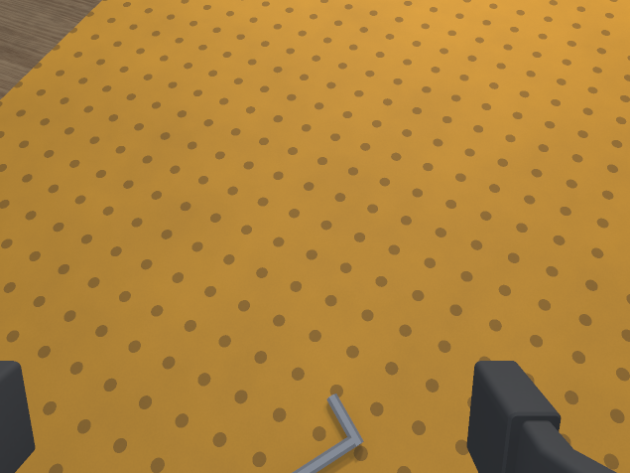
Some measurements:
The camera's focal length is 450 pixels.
Question: Which sits closer to the camera, the spot at pixel (596,125) or the hex key near (315,462), in this frame?
Answer: the hex key near (315,462)

Question: Which sits closer to the camera, the spot at pixel (359,243) or the spot at pixel (530,77), in this frame?
Answer: the spot at pixel (359,243)

Question: Which sits closer to the camera, the spot at pixel (277,247) or the spot at pixel (66,124), in this frame?
Answer: the spot at pixel (277,247)

Question: Which sits closer to the camera, the spot at pixel (502,250) or the spot at pixel (39,464), in this frame?
Answer: the spot at pixel (39,464)

Question: What's the length of the vector from the spot at pixel (596,125) to the hex key near (315,462)? I need it in cm. A rough figure will do.
Answer: 26 cm

